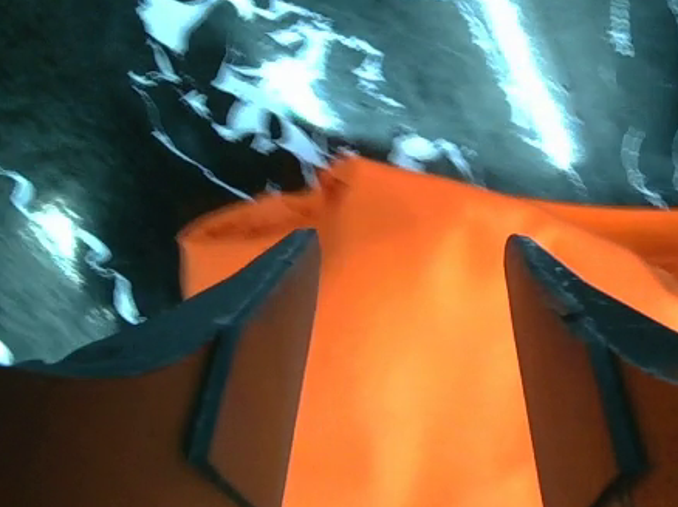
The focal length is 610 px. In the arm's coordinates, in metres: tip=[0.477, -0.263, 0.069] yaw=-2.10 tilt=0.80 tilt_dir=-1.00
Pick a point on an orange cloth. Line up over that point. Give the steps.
Orange cloth: at (412, 439)
Spot straight below the gripper: (381, 231)
Error right in the image ≈ 0.012 m
Error up in the image ≈ -0.070 m
Image right, in the arm's axes = (cos(yaw), sin(yaw)) = (cos(-2.10), sin(-2.10)) = (-0.505, -0.863)
Image up, in the arm's axes = (-sin(yaw), cos(yaw)) = (0.863, -0.505)
Move = error right × image right + error up × image up = 0.012 × (-0.505, -0.863) + (-0.070) × (0.863, -0.505) = (-0.066, 0.025) m
Goal = tip + move = (0.477, -0.263) + (-0.066, 0.025) = (0.411, -0.238) m
Distance to move = √((-0.066)² + 0.025²) = 0.071 m
Lined up to begin with (within 0.02 m)? 0.071 ≥ 0.02, so no
